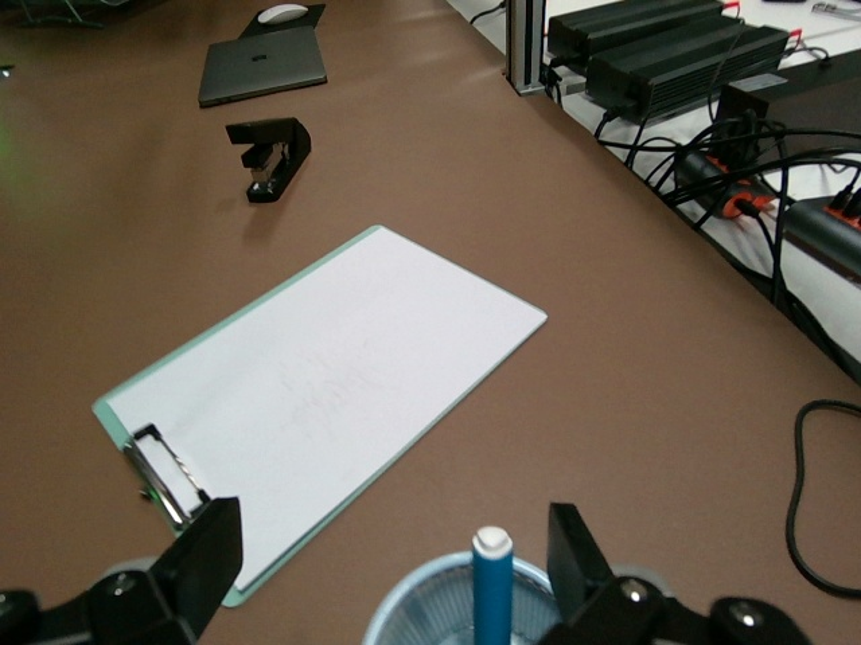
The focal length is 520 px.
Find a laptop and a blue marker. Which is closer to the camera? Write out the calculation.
Laptop: pixel (276, 61), depth ≈ 92.9 cm
Blue marker: pixel (491, 543), depth ≈ 19.2 cm
Compare the depths: 19.2 < 92.9
Closer: blue marker
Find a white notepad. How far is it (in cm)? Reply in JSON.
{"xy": [288, 406], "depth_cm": 39.4}
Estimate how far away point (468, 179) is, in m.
0.603
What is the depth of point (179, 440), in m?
0.381
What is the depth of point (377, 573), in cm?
30.5
